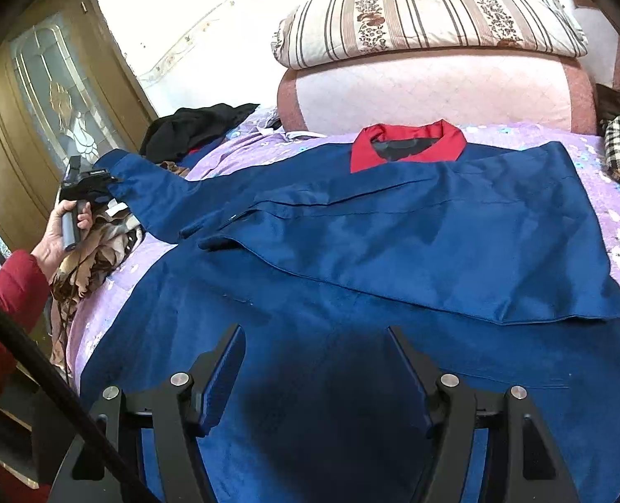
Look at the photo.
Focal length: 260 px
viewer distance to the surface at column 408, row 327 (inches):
6.4
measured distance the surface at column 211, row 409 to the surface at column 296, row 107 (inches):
25.0
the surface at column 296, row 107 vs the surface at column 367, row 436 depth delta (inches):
17.2
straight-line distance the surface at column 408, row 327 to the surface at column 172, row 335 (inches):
8.7
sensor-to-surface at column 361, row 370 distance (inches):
6.0
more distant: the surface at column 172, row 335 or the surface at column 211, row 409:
surface at column 172, row 335
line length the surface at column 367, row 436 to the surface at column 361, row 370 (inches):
1.8
